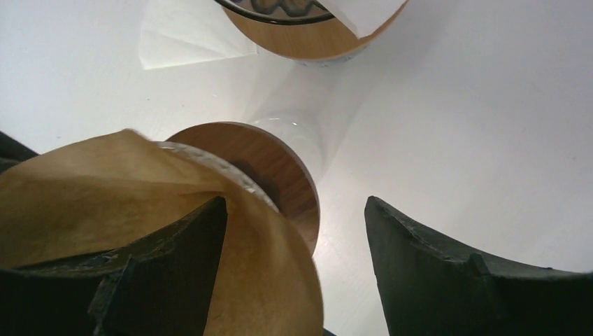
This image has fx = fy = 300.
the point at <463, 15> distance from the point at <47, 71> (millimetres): 405
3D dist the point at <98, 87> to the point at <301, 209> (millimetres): 280
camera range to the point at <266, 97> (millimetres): 286
